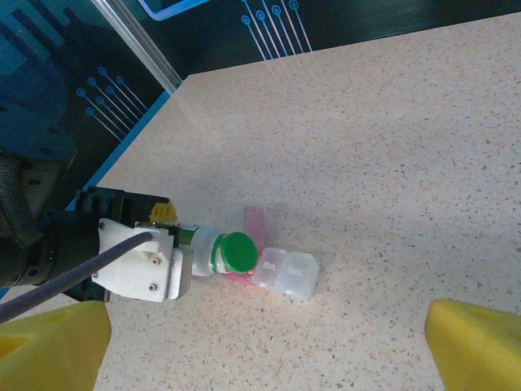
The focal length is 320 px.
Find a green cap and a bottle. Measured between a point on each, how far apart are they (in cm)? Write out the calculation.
Green cap: at (238, 248), depth ~ 29.1 cm
Bottle: at (220, 252), depth ~ 28.6 cm
Gap in the image plane ~ 1.6 cm
Depth gap = 29.1 - 28.6 = 0.5 cm
Distance = sqrt(gap in the image plane**2 + depth gap**2) = sqrt(1.6**2 + 0.5**2) = 1.7 cm
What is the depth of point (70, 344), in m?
0.077
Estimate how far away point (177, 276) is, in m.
0.244
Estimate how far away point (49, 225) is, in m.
0.230
